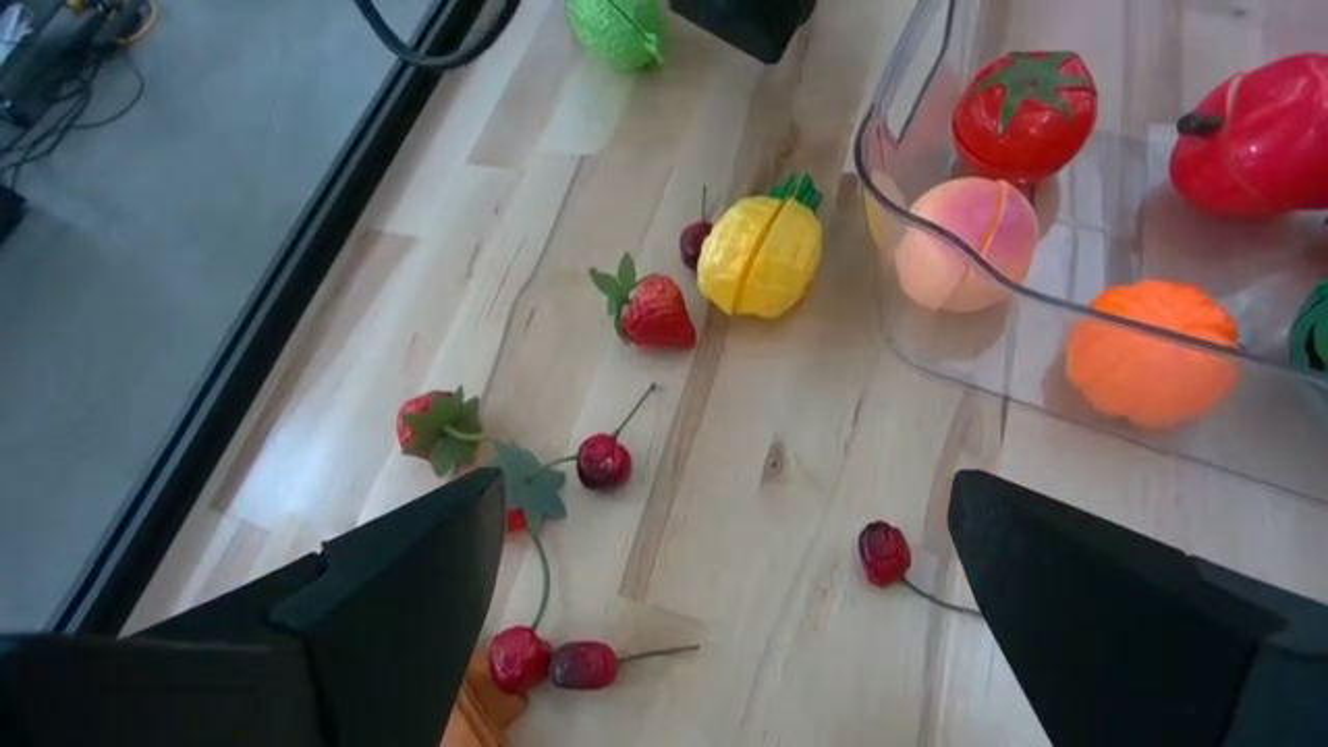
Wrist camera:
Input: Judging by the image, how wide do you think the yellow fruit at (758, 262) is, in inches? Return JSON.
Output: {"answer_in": 1.9}
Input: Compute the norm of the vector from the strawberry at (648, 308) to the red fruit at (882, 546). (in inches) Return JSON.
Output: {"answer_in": 5.4}
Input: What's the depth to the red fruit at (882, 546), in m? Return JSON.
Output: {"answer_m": 0.237}
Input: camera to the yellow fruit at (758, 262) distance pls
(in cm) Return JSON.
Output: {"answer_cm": 27.5}
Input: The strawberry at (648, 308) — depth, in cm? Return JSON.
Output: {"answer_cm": 29.3}
